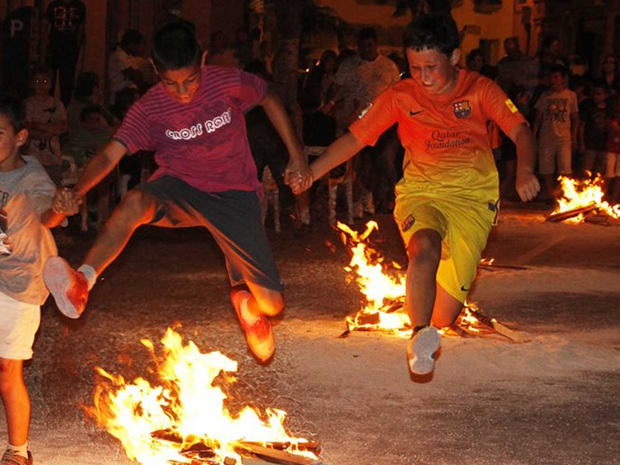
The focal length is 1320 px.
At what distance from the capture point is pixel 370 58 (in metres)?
17.4

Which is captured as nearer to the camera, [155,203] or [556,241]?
[155,203]

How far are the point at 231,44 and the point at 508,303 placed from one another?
9.29 m

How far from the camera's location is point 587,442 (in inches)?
250

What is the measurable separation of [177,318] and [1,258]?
4.19 m

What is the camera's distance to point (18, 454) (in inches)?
217

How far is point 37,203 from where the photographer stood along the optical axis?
5524 millimetres

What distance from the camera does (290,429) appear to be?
647 centimetres

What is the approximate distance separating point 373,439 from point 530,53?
58.9 meters

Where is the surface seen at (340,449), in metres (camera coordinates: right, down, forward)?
(0.14, 1.01, 6.12)

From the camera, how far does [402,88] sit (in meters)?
7.26

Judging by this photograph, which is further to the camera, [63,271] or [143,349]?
[143,349]

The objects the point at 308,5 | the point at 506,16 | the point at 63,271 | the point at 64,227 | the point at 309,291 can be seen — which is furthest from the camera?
the point at 506,16

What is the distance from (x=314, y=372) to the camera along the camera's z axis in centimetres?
782

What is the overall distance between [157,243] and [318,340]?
5.66 metres

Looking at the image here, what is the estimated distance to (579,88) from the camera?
71.3ft

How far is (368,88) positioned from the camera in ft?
56.2

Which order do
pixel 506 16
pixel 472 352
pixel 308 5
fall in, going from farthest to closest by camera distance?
pixel 506 16
pixel 308 5
pixel 472 352

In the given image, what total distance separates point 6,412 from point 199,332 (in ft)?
11.8

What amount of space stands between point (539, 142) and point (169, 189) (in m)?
13.9

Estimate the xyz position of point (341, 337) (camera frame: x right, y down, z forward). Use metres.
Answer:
(0.21, 0.71, 8.91)

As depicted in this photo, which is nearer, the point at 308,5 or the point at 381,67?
the point at 381,67

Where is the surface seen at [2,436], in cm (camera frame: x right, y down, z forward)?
(-145, 96, 619)
